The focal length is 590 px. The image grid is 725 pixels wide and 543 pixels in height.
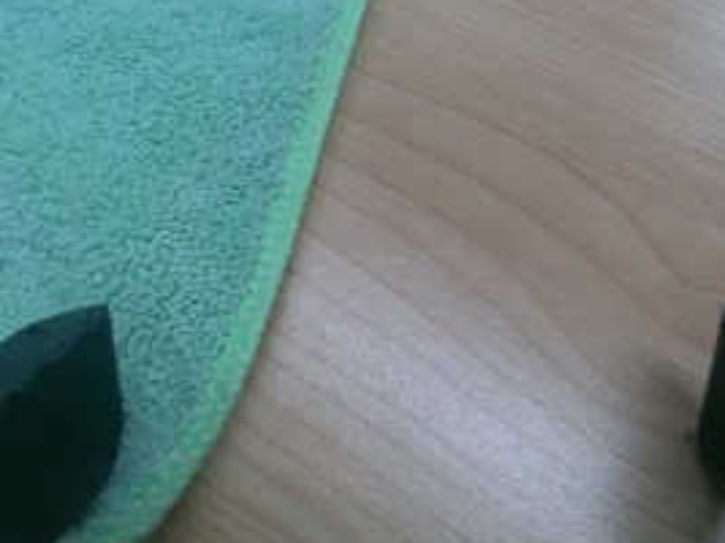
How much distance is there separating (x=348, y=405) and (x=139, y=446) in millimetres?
33

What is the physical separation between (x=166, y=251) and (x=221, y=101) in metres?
0.032

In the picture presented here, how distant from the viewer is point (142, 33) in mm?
120

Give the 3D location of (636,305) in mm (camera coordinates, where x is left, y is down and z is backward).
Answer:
(-49, 6, -106)

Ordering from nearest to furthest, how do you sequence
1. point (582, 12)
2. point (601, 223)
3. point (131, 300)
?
point (131, 300), point (601, 223), point (582, 12)

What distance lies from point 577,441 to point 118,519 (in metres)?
0.071

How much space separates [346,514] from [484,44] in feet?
0.341

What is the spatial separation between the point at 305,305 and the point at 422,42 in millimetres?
69

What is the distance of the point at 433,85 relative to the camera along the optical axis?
0.129m

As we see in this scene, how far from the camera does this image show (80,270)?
95mm

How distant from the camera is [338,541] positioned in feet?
0.291

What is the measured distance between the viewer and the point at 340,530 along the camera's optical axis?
0.089 m

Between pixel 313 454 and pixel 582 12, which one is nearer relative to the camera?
pixel 313 454

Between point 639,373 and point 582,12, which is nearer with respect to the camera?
point 639,373

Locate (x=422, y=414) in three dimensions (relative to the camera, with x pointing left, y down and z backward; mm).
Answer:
(-10, 24, -98)

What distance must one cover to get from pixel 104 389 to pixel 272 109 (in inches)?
2.28

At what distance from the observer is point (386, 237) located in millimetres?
112

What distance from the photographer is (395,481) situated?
9.3 centimetres

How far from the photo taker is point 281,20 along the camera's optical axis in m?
0.122

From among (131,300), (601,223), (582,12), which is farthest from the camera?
(582,12)

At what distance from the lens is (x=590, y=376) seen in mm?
100

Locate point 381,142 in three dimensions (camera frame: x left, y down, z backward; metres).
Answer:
(-0.004, -0.026, -0.122)

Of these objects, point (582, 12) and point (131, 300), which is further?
point (582, 12)
